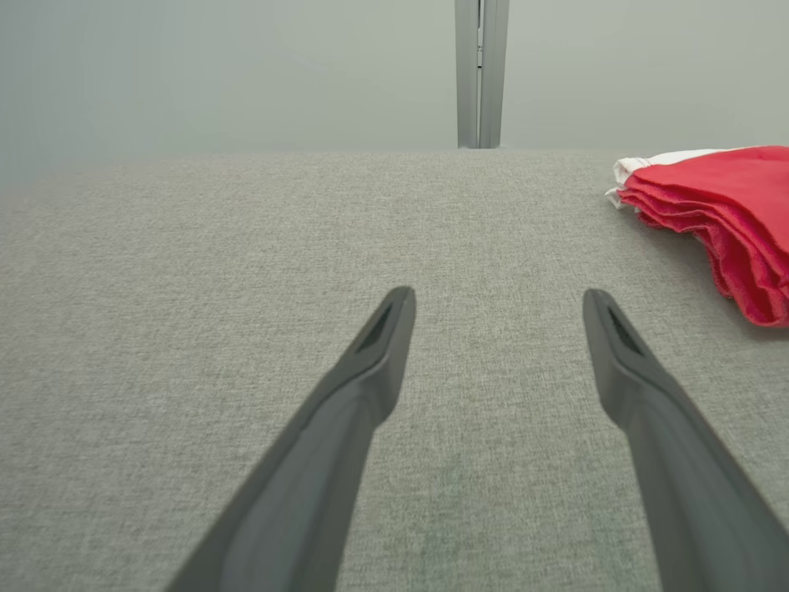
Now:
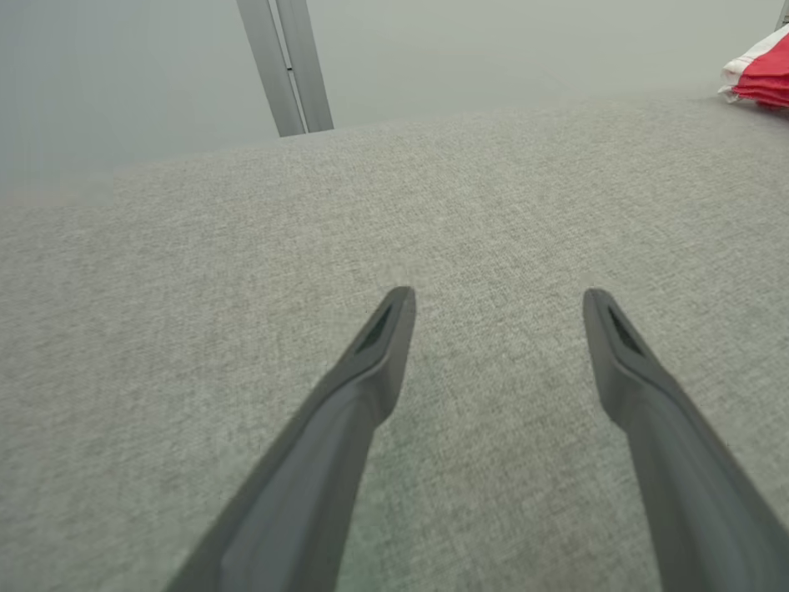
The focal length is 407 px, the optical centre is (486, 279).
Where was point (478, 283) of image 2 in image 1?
[638, 286]
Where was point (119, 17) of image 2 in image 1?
[369, 28]
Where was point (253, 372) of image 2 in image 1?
[507, 303]
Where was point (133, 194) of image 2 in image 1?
[405, 178]
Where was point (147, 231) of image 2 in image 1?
[425, 207]
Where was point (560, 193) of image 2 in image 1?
hidden
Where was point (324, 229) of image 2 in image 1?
[537, 230]
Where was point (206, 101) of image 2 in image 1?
[411, 100]
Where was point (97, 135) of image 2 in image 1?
[330, 112]
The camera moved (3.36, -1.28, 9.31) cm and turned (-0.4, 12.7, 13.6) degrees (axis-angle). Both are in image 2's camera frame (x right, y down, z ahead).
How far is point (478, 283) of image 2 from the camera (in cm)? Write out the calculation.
In image 1: (638, 286)
Lens distortion: small
With the camera's turn undone = (638, 286) rotated by (0.4, -12.7, -13.6) degrees = (540, 259)
Parallax in x = 540 - 478 = 62 px
Pixels from centre = 540 - 486 = 54 px
Depth = (focal length * move right - pixels from centre * move ahead) / parallax = (407 * 3.36 - 54 * 9.31) / 62 = (1367.52 - 502.74) / 62 = 864.78 / 62 = 13.9 cm
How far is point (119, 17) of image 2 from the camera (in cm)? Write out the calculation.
In image 1: (369, 28)
Lens distortion: too large to triangulate
Depth by eye ~ 42.3 cm
